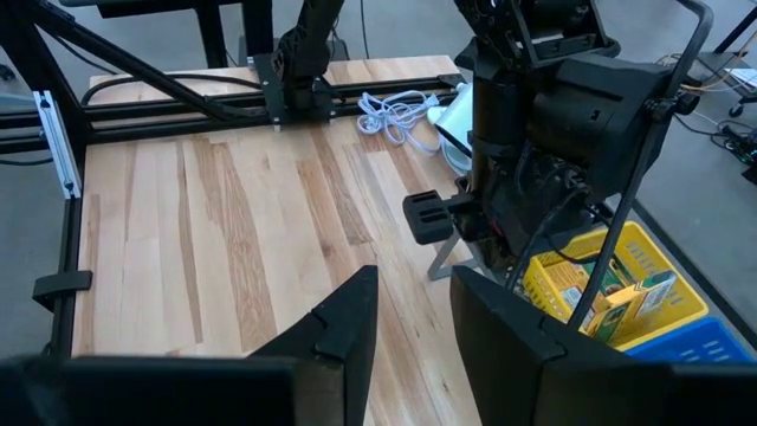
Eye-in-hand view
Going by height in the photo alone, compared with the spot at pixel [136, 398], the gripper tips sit higher.
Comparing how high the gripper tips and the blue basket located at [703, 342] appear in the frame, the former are higher.
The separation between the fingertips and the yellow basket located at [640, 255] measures 0.419m.
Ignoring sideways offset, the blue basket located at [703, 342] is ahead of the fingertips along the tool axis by 0.207m.
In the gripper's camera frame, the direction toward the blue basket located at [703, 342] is down.
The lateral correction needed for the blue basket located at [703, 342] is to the right.
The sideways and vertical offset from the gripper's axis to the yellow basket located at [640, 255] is 0.278m right and 0.134m down.
